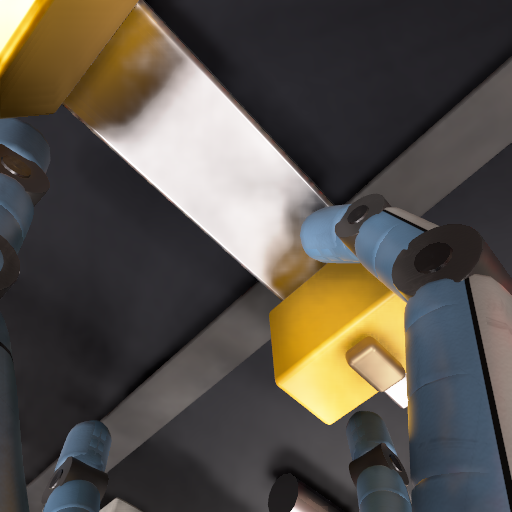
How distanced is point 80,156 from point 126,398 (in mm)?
110

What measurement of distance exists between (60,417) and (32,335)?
4.9 centimetres

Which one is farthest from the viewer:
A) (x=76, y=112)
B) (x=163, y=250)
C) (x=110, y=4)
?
(x=163, y=250)

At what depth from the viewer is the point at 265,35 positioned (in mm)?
119

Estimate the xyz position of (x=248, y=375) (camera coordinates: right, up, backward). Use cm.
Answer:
(-0.4, -5.7, -17.5)

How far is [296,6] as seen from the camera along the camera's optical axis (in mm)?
116

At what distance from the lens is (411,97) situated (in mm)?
127

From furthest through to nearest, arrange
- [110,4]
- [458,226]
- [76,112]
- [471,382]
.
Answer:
[76,112], [110,4], [458,226], [471,382]

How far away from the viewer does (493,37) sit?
0.120m

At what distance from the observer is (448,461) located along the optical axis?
4.5 centimetres

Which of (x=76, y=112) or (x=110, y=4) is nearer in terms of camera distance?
(x=110, y=4)

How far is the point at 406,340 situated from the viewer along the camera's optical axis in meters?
0.065

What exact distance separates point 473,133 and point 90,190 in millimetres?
139

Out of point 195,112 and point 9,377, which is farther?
point 195,112

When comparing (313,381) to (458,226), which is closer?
(458,226)

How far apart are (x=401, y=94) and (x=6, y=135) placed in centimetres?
12.0

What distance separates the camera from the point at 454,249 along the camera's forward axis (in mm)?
67

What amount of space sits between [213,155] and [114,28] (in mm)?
44

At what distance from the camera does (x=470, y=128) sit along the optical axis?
126 millimetres

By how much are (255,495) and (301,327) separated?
0.479ft

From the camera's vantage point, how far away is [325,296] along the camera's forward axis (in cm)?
12.1

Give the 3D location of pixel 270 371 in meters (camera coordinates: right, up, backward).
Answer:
(0.007, -0.055, -0.174)

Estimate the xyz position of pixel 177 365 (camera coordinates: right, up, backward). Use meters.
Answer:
(-0.035, -0.049, -0.164)
